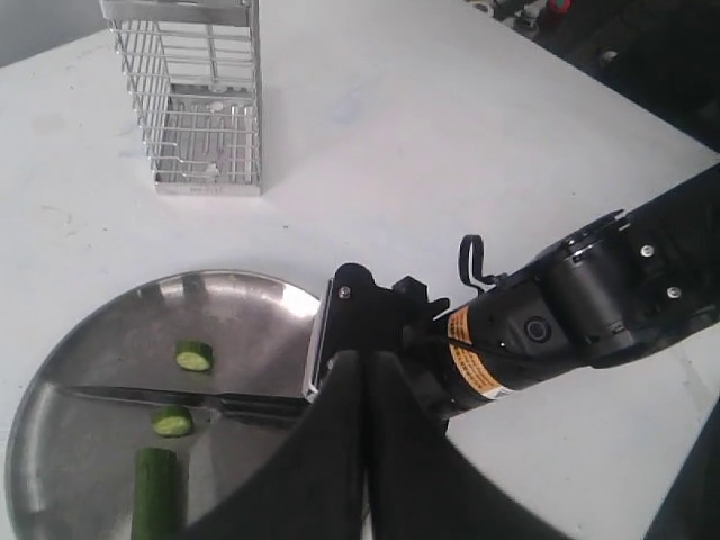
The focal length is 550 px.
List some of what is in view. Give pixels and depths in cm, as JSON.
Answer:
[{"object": "vegetable", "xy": [155, 507], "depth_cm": 35.7}, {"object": "knife", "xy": [141, 396], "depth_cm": 40.7}]

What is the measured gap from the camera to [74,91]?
615mm

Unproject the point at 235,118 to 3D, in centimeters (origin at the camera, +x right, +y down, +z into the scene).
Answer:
(-13.2, -13.7, 60.2)

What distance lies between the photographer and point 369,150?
2.019 feet

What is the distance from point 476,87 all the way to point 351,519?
0.706 meters

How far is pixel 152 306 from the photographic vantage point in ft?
1.501

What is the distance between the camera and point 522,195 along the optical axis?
600 mm

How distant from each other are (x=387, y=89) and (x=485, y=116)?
12.4cm

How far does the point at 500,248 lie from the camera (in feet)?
1.807

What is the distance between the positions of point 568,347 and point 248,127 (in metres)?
0.440

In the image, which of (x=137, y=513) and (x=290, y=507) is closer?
(x=290, y=507)

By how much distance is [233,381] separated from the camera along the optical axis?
43.0 centimetres

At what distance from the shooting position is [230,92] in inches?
24.59

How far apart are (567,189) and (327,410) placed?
1.909ft

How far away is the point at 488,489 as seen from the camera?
7.0cm

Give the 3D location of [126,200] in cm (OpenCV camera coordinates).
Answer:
(-22.1, -4.2, 53.2)

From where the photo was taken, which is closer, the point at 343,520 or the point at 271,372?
the point at 343,520
